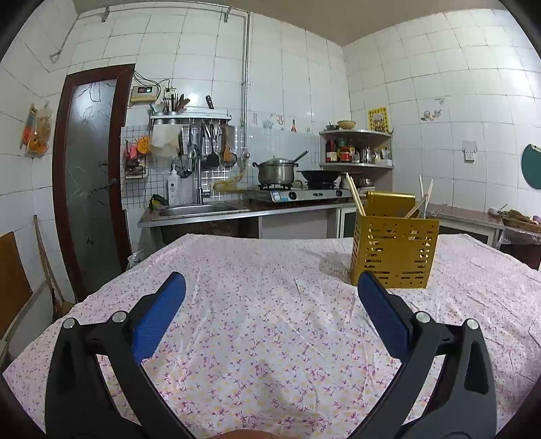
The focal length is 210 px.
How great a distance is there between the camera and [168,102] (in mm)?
1176

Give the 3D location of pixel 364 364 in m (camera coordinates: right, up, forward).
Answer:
(0.100, -0.159, 0.164)

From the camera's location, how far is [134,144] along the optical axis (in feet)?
3.82

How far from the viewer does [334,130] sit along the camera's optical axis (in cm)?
182.4

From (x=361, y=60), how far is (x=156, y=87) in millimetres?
2219

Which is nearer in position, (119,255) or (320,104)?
(119,255)

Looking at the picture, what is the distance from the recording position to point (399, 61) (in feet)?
4.58

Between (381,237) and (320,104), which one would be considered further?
(320,104)

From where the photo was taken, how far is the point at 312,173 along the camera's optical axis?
1523 millimetres

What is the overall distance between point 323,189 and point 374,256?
113.4 centimetres

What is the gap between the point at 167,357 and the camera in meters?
0.17

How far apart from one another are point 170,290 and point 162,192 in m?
1.46

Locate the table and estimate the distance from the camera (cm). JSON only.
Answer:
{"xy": [257, 324], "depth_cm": 24.4}

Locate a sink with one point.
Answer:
(200, 209)

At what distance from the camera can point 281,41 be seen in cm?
157.9

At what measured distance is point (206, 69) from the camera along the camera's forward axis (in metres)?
1.32

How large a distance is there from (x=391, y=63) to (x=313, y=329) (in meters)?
2.48

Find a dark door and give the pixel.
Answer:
(91, 176)

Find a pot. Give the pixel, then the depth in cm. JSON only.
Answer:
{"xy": [276, 172], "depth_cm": 132.4}

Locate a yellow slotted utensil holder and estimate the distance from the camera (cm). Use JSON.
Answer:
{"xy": [394, 252], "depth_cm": 30.2}

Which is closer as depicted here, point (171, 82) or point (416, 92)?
point (171, 82)

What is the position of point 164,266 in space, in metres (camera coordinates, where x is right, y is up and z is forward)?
(-0.224, -0.107, 0.390)
